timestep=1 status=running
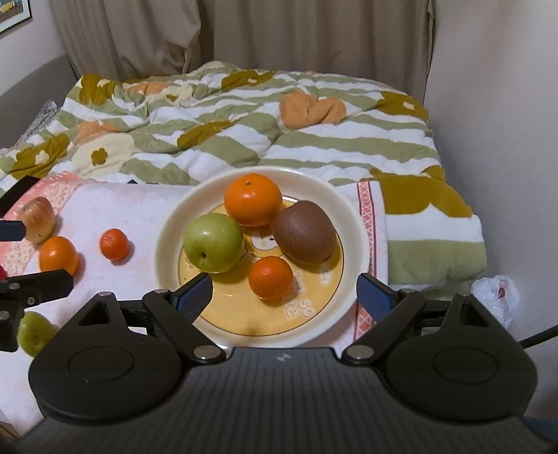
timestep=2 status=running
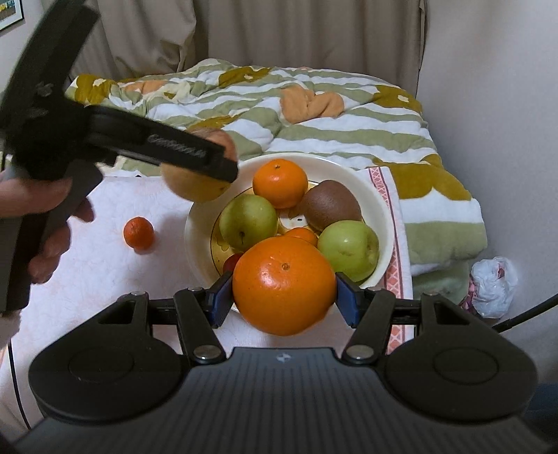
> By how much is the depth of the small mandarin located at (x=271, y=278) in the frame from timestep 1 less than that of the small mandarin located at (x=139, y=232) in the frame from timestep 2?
5 cm
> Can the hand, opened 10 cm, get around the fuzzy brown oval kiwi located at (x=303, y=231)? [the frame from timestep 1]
Yep
